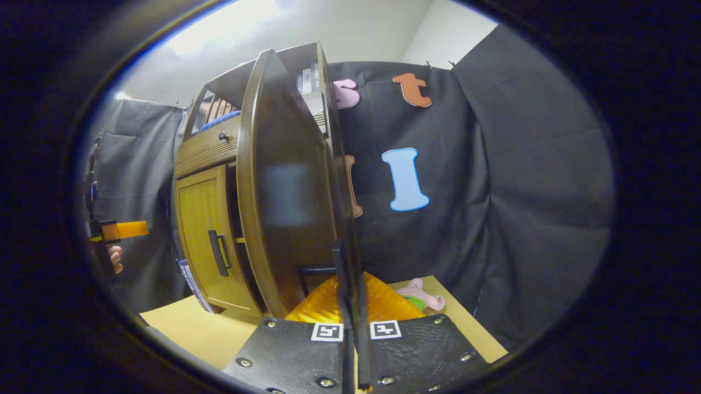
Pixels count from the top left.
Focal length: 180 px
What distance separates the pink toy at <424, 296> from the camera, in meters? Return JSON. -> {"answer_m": 0.419}
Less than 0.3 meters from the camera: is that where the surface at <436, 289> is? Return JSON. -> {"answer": false}
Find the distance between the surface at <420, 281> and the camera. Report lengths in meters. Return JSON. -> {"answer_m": 0.574}
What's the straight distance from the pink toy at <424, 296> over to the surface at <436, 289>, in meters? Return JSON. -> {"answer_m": 0.214}
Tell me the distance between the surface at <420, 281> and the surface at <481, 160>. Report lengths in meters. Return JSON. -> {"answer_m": 0.682}
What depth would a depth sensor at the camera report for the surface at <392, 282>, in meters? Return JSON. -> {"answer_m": 0.724}
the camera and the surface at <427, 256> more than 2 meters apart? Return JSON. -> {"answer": false}
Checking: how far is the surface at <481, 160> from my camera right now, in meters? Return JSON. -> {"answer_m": 0.671}
